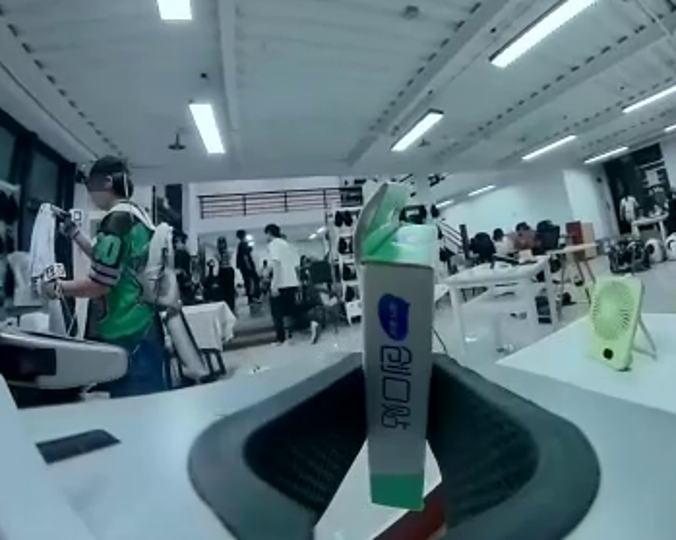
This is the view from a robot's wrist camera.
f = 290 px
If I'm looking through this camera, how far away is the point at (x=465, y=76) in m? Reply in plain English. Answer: The camera is separated from the point at (x=465, y=76) by 2.65 metres.
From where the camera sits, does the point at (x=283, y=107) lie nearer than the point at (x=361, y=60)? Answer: no
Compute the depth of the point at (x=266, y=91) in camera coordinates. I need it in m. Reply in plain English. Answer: The distance between the lens and the point at (x=266, y=91) is 2.85 metres.
